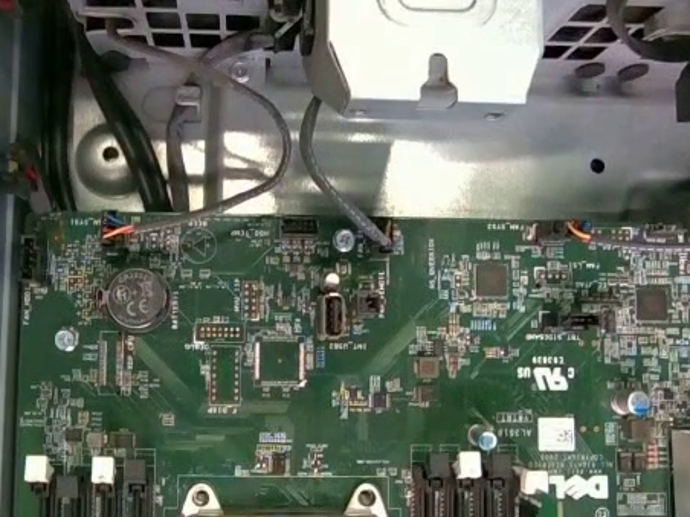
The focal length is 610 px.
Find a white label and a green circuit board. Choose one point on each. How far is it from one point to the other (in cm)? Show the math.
White label: at (556, 430), depth ≈ 20.8 cm
Green circuit board: at (298, 369), depth ≈ 20.7 cm
Difference in the image plane ≈ 9.2 cm
Depth difference = 20.8 - 20.7 = 0.1 cm
Straight-line distance = √(difference in the image plane² + depth difference²) = √(9.2² + 0.1²) = 9.2 cm
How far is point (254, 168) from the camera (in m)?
0.225
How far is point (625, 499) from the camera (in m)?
0.207
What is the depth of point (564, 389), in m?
0.209
